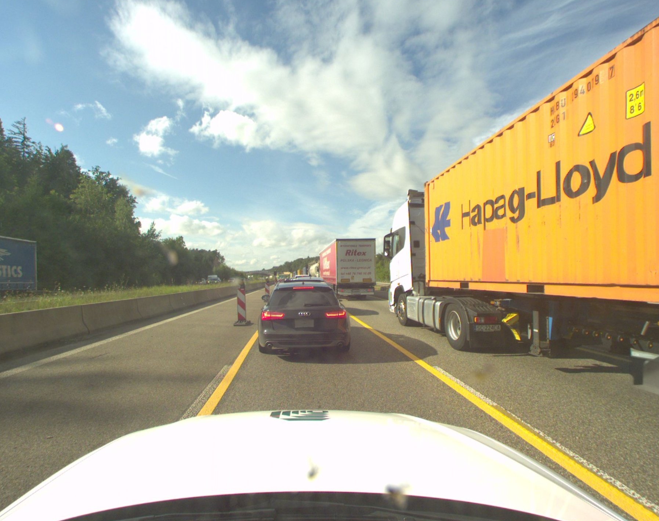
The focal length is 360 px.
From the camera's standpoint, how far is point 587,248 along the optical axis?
437 centimetres

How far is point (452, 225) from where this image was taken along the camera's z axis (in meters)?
7.79

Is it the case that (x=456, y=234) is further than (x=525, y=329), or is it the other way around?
(x=456, y=234)

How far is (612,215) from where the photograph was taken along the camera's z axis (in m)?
4.10

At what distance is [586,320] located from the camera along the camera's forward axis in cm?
570

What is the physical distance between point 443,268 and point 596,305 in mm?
3037

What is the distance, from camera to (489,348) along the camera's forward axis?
7234 millimetres

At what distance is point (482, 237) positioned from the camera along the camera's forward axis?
260 inches

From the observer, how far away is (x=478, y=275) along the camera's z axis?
22.2 feet

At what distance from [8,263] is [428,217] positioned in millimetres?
23986

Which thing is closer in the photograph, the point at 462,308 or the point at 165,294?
the point at 462,308

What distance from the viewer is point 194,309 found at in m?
17.2

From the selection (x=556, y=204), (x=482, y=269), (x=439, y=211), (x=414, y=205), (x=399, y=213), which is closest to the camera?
(x=556, y=204)

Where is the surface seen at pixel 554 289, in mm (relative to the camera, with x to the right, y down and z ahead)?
(2857, 379, 4909)

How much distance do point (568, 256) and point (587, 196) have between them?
2.34 ft

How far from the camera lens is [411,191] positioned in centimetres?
1076

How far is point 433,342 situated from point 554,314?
2937mm

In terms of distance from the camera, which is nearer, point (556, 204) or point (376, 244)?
point (556, 204)

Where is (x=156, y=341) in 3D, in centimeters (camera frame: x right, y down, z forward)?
(-435, 199, 841)

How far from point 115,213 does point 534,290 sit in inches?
2450

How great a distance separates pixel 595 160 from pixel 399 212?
7399mm

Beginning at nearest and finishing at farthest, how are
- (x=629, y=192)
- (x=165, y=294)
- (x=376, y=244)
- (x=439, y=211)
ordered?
(x=629, y=192) → (x=439, y=211) → (x=165, y=294) → (x=376, y=244)

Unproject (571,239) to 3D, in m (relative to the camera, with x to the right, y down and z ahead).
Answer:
(2.88, -0.24, 4.63)
